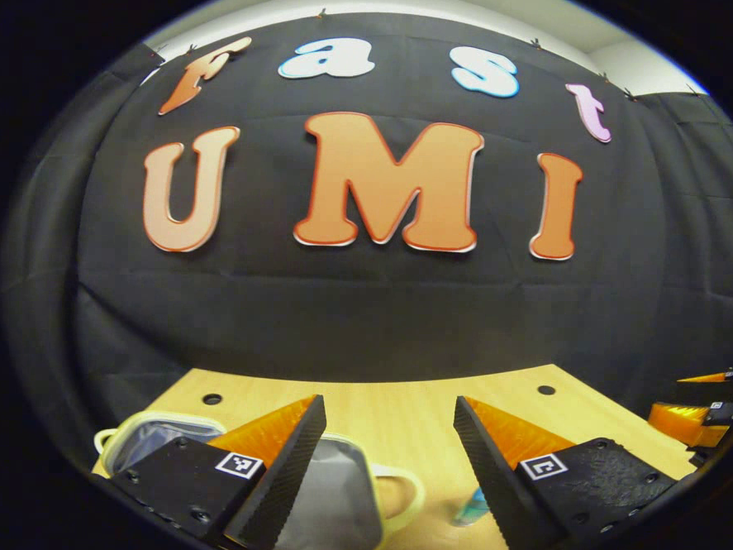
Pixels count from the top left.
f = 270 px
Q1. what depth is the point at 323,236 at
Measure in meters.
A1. 0.524

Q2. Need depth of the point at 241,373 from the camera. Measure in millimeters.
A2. 638

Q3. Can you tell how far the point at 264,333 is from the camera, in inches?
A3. 23.6

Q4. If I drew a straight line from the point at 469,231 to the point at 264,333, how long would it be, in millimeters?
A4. 544

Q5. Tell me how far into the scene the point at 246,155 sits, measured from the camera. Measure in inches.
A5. 19.0

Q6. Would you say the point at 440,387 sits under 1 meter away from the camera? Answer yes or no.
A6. yes

